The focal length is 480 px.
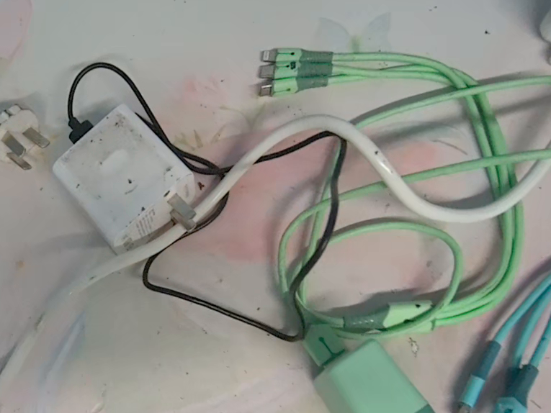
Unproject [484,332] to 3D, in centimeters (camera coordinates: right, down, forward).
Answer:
(9.7, 6.0, 26.6)

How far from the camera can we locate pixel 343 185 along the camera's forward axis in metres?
0.291

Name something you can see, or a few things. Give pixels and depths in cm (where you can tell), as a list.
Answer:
- plug (379, 404): 20.9 cm
- cord (472, 214)

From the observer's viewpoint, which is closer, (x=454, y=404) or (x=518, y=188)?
(x=454, y=404)

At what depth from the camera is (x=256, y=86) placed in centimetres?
31.3

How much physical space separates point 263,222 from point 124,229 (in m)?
0.079

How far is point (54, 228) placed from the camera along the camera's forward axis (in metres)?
0.266

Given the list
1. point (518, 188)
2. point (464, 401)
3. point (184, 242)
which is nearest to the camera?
point (464, 401)

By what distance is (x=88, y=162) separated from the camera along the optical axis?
0.249m

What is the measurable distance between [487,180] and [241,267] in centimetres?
13.5

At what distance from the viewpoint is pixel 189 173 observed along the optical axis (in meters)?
0.253

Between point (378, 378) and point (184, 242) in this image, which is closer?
point (378, 378)

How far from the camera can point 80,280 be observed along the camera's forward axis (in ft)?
0.831

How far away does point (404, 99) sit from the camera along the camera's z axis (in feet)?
1.036

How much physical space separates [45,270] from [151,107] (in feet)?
0.375

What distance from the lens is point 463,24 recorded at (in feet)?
1.108

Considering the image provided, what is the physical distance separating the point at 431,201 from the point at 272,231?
83 mm

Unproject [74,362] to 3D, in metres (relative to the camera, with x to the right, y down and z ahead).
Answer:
(-0.107, 0.078, 0.236)
